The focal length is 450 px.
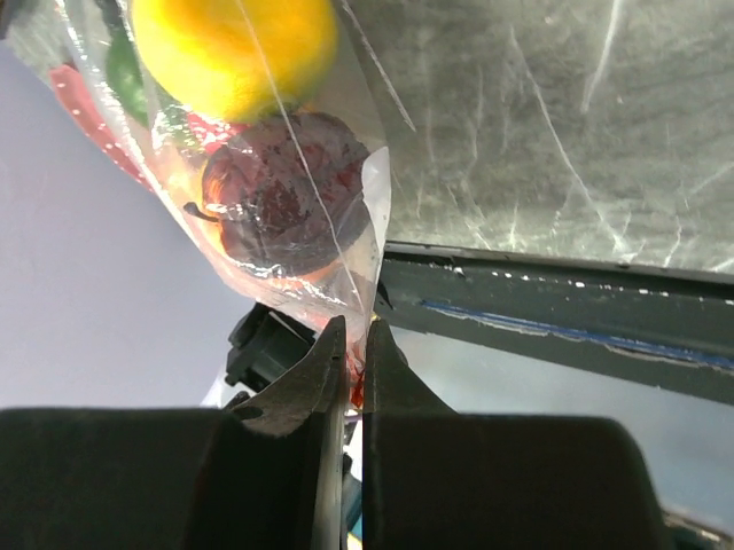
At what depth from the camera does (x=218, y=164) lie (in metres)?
0.160

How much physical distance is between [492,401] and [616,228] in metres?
0.385

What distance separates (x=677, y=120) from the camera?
0.179 meters

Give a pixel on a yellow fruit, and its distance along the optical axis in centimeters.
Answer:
(234, 46), 15.5 centimeters

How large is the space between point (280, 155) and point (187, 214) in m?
0.043

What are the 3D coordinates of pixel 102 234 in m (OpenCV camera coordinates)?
(-0.379, -0.053, 0.620)

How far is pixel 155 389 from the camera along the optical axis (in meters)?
0.693

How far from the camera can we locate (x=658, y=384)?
0.332 meters

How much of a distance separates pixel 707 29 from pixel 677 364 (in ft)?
0.738

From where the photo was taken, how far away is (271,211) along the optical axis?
15.8 centimetres

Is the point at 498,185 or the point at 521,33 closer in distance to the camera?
the point at 521,33

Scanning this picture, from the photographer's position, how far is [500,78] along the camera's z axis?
20.6cm

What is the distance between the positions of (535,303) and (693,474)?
0.873 feet

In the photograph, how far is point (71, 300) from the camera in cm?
60.2

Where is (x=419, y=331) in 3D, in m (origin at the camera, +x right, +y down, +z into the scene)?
(0.049, 0.066, 0.508)

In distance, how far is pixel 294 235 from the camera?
0.516 feet

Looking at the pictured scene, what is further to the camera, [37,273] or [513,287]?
[37,273]

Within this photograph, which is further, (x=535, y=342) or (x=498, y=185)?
(x=535, y=342)
